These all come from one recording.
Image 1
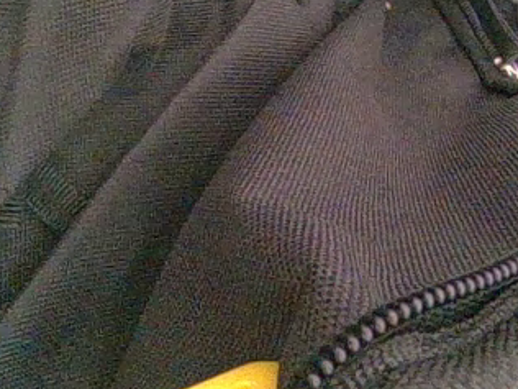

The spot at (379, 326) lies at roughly 80 mm from the camera.
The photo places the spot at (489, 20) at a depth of 225 mm.
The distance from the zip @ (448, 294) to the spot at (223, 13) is 129 mm.
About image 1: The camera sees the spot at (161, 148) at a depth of 172 mm.
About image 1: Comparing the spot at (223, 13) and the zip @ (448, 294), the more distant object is the spot at (223, 13).
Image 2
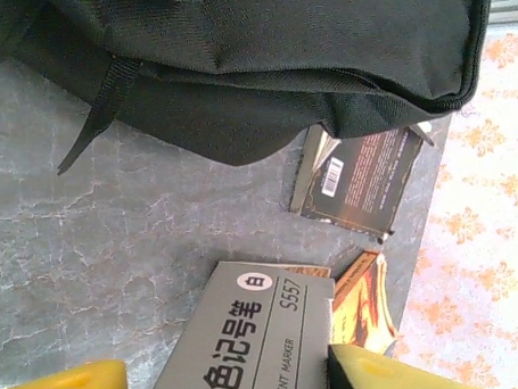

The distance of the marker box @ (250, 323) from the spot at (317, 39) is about 125 mm.
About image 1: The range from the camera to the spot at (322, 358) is 75 mm.
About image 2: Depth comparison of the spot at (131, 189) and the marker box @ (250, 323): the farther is the spot at (131, 189).
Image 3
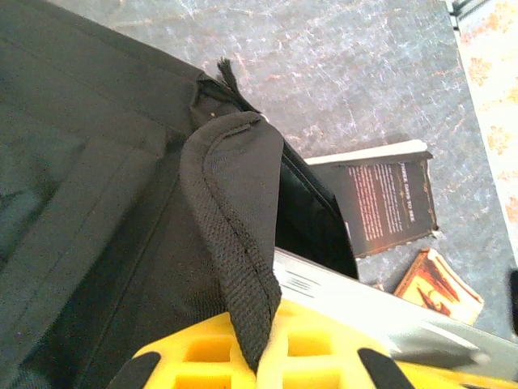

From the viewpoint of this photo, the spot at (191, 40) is 394 mm away.
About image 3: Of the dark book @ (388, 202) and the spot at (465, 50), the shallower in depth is the dark book @ (388, 202).
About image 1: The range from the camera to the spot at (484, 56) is 223 mm.
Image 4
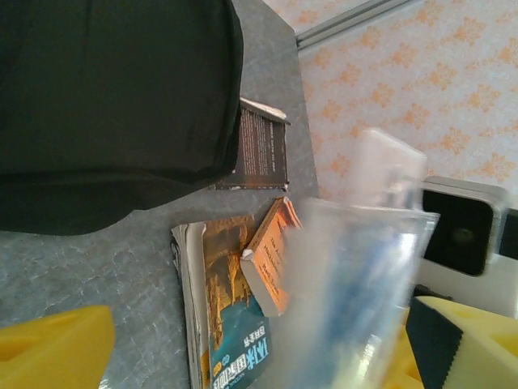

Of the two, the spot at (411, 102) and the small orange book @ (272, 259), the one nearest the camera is the small orange book @ (272, 259).
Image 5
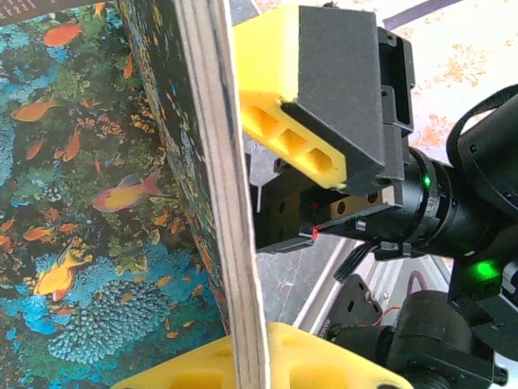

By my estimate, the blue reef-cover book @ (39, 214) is 230 mm from the camera.
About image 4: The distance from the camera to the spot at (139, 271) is 317 mm.
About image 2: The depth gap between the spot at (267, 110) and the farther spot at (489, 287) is 486 mm.
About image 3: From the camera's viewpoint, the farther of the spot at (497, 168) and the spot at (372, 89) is the spot at (497, 168).
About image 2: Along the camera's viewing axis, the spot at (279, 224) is 355 mm out.
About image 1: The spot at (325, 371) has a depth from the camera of 73 mm.
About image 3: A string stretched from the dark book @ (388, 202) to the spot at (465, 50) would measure 425 mm.
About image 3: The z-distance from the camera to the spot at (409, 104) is 506 mm.
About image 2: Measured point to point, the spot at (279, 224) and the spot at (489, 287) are 468 mm apart.
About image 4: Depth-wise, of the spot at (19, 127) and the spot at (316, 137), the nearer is the spot at (19, 127).
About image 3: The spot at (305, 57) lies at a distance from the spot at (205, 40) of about 144 mm.
